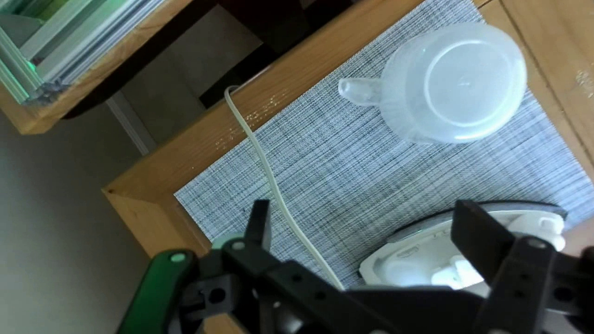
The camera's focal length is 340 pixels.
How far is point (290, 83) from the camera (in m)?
0.42
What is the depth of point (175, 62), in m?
1.09
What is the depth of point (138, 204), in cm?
48.3
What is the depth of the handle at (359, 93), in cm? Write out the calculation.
Actual span ~ 3.3 cm
Edges: (359, 77), (359, 105)
Span in the image = 105 - 77 = 28 px
Distance = focal length * actual span / span in the image = 340 * 3.3 / 28 = 40.1 cm
